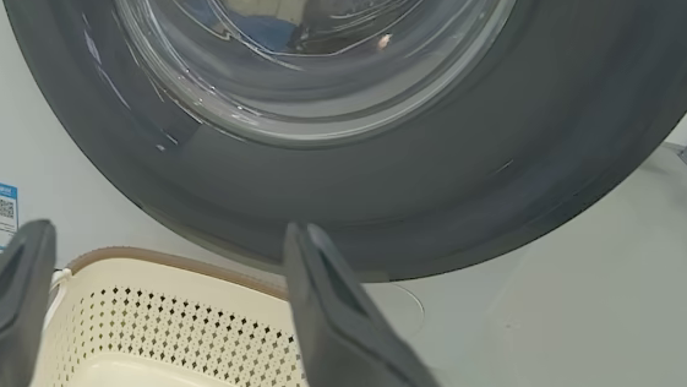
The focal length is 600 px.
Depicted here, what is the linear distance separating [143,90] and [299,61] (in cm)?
14.4

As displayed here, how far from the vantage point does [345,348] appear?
83 millimetres

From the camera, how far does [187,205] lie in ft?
1.690

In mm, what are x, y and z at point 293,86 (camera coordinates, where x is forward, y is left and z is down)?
(545, 44, -96)

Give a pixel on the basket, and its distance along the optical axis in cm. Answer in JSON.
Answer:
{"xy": [121, 314], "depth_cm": 61.3}

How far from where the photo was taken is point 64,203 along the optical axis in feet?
2.013

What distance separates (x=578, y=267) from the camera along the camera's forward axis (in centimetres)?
106.2

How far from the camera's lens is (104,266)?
1.869 feet

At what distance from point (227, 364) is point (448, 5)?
16.31 inches

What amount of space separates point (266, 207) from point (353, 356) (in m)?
0.438

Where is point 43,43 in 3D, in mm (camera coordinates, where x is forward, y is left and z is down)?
(462, 249, -127)

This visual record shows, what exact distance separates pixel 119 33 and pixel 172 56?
5.3 centimetres

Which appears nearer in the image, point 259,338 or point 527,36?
point 527,36

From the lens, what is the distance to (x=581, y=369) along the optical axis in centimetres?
87.6

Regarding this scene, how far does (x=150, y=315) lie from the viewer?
0.621 metres

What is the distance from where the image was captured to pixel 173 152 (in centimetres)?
51.6
